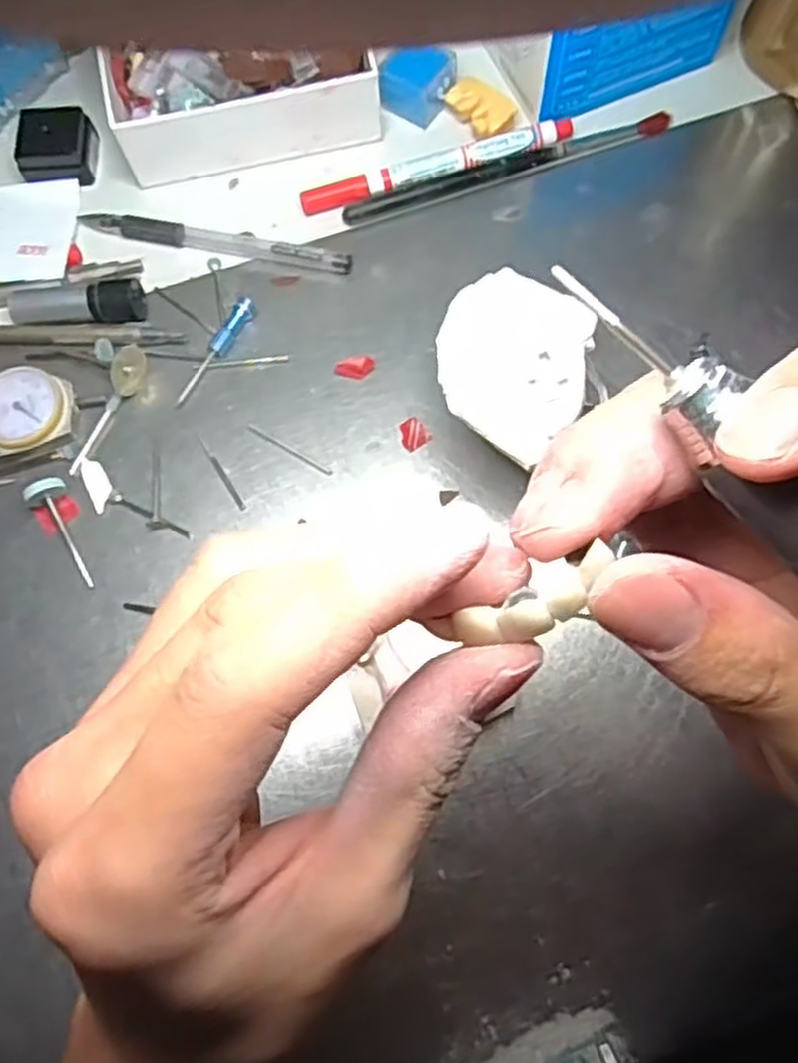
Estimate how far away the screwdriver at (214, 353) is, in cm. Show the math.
Edge pixels: (252, 301), (176, 404)
Real span parallel to the image plane: about 5.8 cm
Span in pixels = sqrt((252 - 176)^2 + (404 - 301)^2) = 128 px
Focal length: about 790 px
Depth = focal length * real span / span in pixels = 790 * 5.8 / 128 = 35.8 cm
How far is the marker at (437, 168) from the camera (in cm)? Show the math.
Edge pixels: (299, 208), (571, 122)
Real span parallel to the image plane: about 13.8 cm
Span in pixels = sqrt((571 - 299)^2 + (208 - 122)^2) = 285 px
Depth = focal length * real span / span in pixels = 790 * 13.8 / 285 = 38.3 cm
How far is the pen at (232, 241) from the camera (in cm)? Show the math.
Edge pixels: (79, 219), (352, 265)
Real span parallel to the image plane: about 13.1 cm
Span in pixels = sqrt((352 - 79)^2 + (265 - 219)^2) = 277 px
Depth = focal length * real span / span in pixels = 790 * 13.1 / 277 = 37.4 cm
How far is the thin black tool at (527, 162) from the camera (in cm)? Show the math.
Edge pixels: (342, 217), (672, 116)
Real span parallel to the image plane: about 16.7 cm
Span in pixels = sqrt((672 - 342)^2 + (217 - 116)^2) = 345 px
Depth = focal length * real span / span in pixels = 790 * 16.7 / 345 = 38.2 cm
